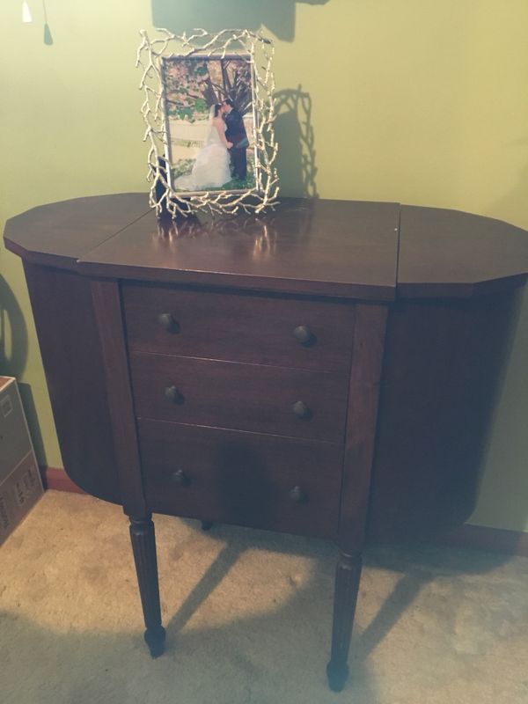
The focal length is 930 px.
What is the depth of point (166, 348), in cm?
120.8
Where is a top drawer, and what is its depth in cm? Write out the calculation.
Position in the image: (238, 327)
Opposite edges: (126, 315), (351, 340)
Size in pixels = sqrt((351 - 126)^2 + (340 - 315)^2) = 226 px
Actual size: about 28.4 cm
Depth = focal length * actual size / size in pixels = 930 * 28.4 / 226 = 116.9 cm
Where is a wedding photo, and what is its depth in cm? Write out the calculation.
Position in the image: (209, 123)
Opposite edges: (204, 56), (216, 190)
Size in pixels = sqrt((216 - 204)^2 + (190 - 56)^2) = 135 px
Actual size: about 19.0 cm
Depth = focal length * actual size / size in pixels = 930 * 19.0 / 135 = 130.9 cm
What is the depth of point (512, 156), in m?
1.37
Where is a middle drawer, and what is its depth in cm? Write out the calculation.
Position in the image: (239, 395)
Opposite edges: (132, 383), (345, 409)
Size in pixels = sqrt((345 - 132)^2 + (409 - 383)^2) = 215 px
Actual size: about 27.8 cm
Depth = focal length * actual size / size in pixels = 930 * 27.8 / 215 = 120.3 cm
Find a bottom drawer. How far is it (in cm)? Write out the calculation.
Position in the image: (242, 478)
Opposite edges: (142, 460), (339, 495)
Size in pixels = sqrt((339 - 142)^2 + (495 - 460)^2) = 200 px
Actual size: about 27.2 cm
Depth = focal length * actual size / size in pixels = 930 * 27.2 / 200 = 126.5 cm
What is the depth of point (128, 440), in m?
1.28
